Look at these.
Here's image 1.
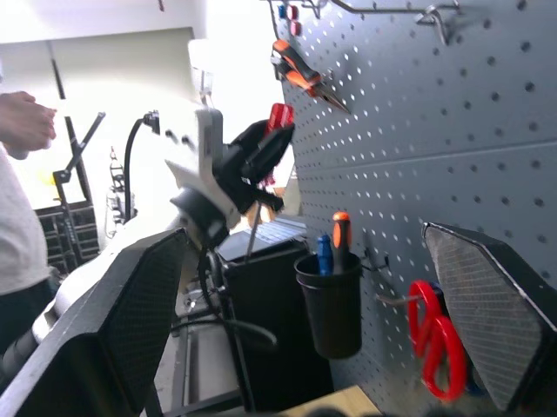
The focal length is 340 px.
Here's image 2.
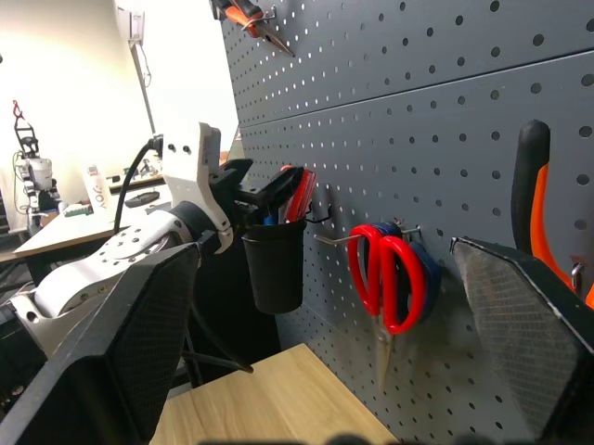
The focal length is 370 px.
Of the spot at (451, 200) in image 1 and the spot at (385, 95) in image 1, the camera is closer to the spot at (451, 200) in image 1.
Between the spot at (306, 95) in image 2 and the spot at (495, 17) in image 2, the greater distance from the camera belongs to the spot at (306, 95) in image 2.
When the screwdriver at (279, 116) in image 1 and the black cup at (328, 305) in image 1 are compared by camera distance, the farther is the black cup.
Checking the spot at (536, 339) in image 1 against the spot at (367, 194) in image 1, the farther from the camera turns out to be the spot at (367, 194) in image 1.
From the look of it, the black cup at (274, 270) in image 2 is 41.1 centimeters from the camera.
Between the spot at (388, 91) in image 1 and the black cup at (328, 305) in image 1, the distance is 23.5 centimeters.
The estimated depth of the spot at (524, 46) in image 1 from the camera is 19.8 centimeters.
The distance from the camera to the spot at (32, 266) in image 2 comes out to 111.8 centimeters.
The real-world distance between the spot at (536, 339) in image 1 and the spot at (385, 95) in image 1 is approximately 31.0 centimeters.
